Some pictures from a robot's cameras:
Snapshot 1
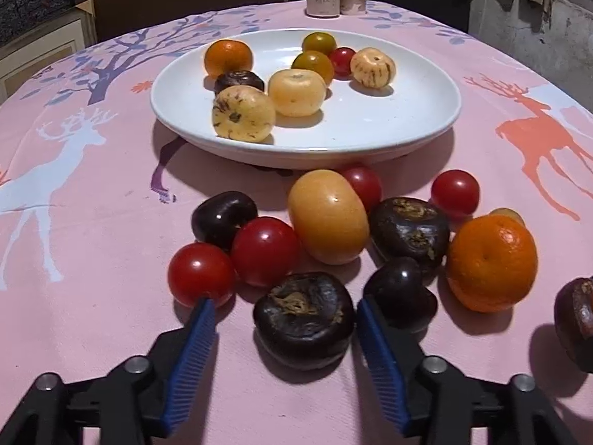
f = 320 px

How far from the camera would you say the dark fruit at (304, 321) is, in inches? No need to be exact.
around 4 inches
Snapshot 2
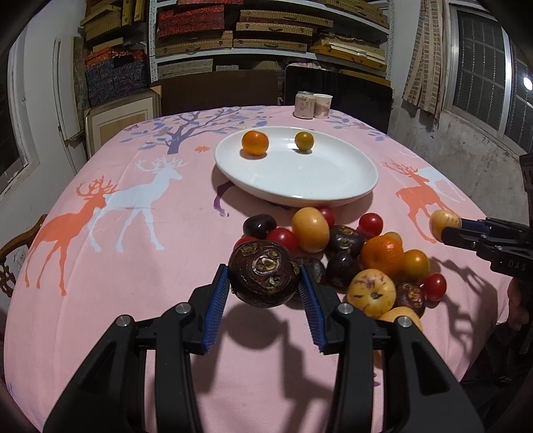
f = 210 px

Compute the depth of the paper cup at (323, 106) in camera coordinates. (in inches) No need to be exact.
around 24 inches
